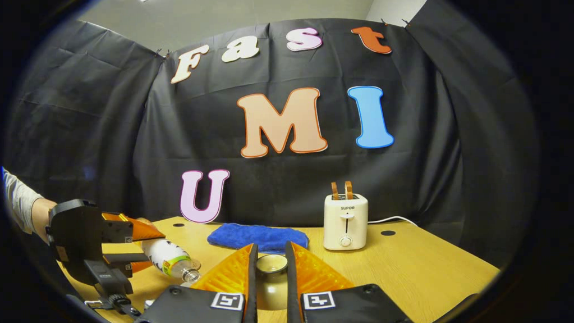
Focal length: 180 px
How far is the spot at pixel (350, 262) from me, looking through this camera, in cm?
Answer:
36.3 cm
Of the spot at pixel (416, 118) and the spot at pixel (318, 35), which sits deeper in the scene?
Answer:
the spot at pixel (318, 35)
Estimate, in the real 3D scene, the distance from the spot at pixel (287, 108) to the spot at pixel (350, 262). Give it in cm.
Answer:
68.1 cm
